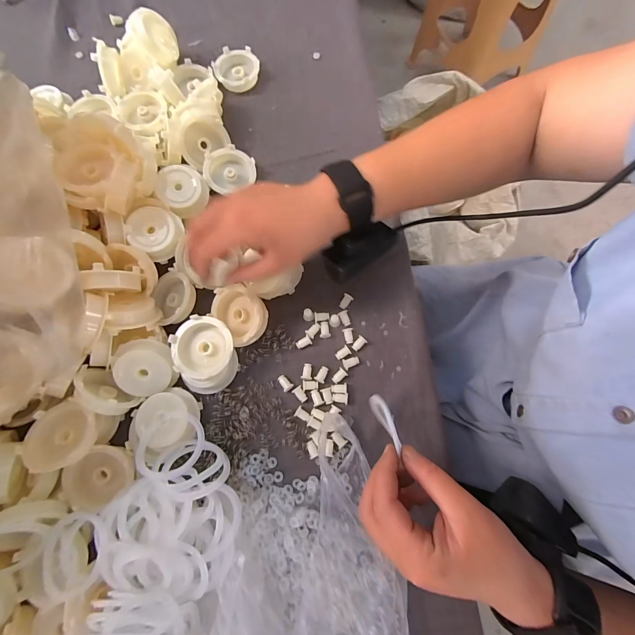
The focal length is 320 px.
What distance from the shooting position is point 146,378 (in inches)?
12.11

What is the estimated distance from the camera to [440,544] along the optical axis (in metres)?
0.187

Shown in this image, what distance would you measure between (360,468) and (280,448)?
80mm

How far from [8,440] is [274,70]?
0.521 meters

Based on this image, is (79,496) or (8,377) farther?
(79,496)

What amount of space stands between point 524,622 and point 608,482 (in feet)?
0.346

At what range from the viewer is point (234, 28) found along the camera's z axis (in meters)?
0.453

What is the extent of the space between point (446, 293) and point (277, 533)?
371 millimetres

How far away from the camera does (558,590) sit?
0.622 feet

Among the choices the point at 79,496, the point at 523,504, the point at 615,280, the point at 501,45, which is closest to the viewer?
the point at 615,280

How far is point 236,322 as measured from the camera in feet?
1.081

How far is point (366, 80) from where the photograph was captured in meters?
0.453

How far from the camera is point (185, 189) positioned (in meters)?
0.360

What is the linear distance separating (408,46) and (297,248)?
172.9cm

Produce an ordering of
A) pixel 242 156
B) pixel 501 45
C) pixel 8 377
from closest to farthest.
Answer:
1. pixel 8 377
2. pixel 242 156
3. pixel 501 45

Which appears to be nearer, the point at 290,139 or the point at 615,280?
the point at 615,280

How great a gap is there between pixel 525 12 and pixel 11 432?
1.741 m

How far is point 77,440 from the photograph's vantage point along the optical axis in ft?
0.923

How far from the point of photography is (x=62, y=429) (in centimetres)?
28.5

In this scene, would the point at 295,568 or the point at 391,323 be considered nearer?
the point at 295,568

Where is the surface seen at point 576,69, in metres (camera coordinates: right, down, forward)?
(0.188, -0.180, 0.229)

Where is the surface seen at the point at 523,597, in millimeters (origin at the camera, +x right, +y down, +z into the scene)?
(128, 174, 185)

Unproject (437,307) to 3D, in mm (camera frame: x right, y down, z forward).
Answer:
(177, -13, 458)
